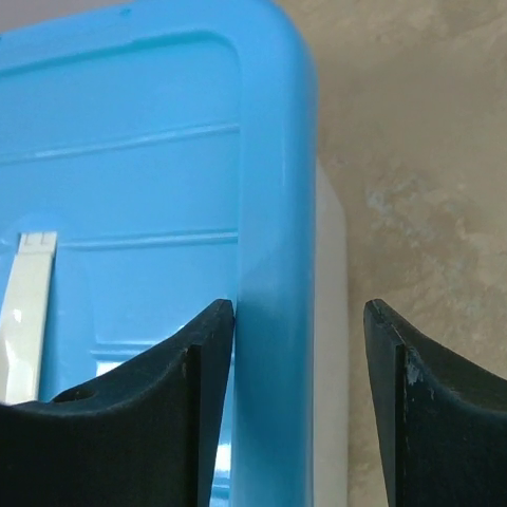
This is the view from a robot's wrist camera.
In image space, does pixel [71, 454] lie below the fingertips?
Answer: Yes.
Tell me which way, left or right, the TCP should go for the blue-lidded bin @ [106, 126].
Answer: Hmm, left.
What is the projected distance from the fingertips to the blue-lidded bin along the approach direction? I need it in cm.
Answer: 7.9 cm ahead.
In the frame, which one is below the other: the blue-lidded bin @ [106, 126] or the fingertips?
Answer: In the frame, the fingertips are below the blue-lidded bin @ [106, 126].
